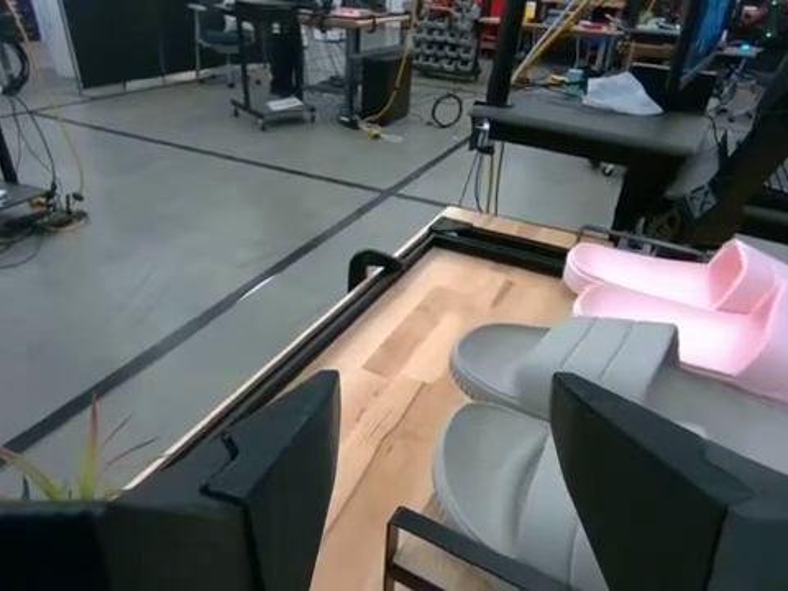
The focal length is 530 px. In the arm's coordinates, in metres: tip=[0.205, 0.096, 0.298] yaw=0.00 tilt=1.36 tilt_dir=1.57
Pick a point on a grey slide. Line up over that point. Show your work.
Grey slide: at (504, 501)
Going straight down, the gripper lands: below the picture
Error right in the picture ≈ 0.049 m
Error up in the picture ≈ 0.095 m
Picture right, in the arm's axes = (cos(yaw), sin(yaw)) = (cos(0.00), sin(0.00)) = (1.000, 0.000)
Picture up, in the arm's axes = (-sin(yaw), cos(yaw)) = (0.000, 1.000)
Move = error right * picture right + error up * picture up = 0.049 * (1.000, 0.000) + 0.095 * (0.000, 1.000) = (0.049, 0.095) m
Goal = tip + move = (0.205, 0.096) + (0.049, 0.095) = (0.254, 0.191) m
Distance to move = sqrt(0.049^2 + 0.095^2) = 0.107 m
Lined up already (within 0.02 m)? 0.107 >= 0.02, so no
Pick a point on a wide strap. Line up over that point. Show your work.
Wide strap: at (611, 350)
Going straight down, the gripper lands: below the picture
Error right in the picture ≈ 0.131 m
Error up in the picture ≈ 0.194 m
Picture right, in the arm's axes = (cos(yaw), sin(yaw)) = (cos(0.00), sin(0.00)) = (1.000, 0.000)
Picture up, in the arm's axes = (-sin(yaw), cos(yaw)) = (0.000, 1.000)
Move = error right * picture right + error up * picture up = 0.131 * (1.000, 0.000) + 0.194 * (0.000, 1.000) = (0.131, 0.194) m
Goal = tip + move = (0.205, 0.096) + (0.131, 0.194) = (0.336, 0.290) m
Distance to move = sqrt(0.131^2 + 0.194^2) = 0.234 m
Lined up already (within 0.02 m)? 0.234 >= 0.02, so no
